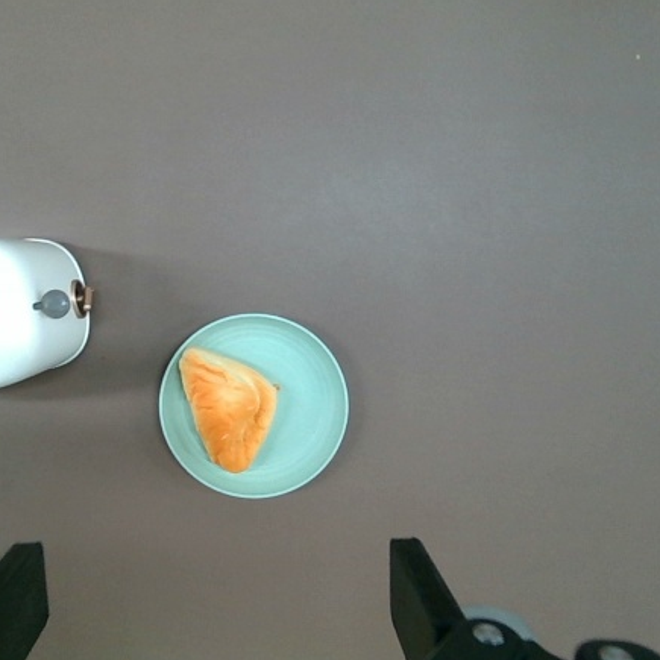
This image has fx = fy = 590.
forward gap from the fingertips along the gripper's axis to the orange pastry near (231, 398) (centimetres) ... 43
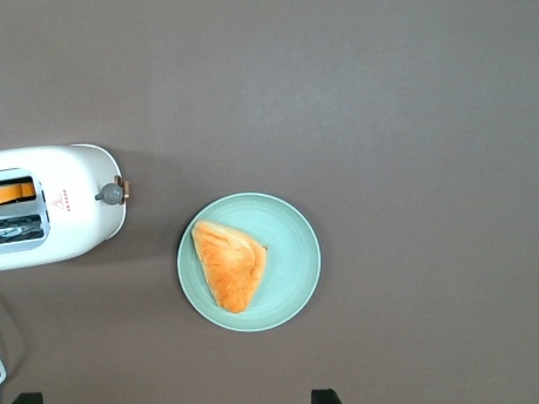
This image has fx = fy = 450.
forward gap from the fingertips along the gripper's axis to the toaster near (34, 206) (centimetres) ... 34
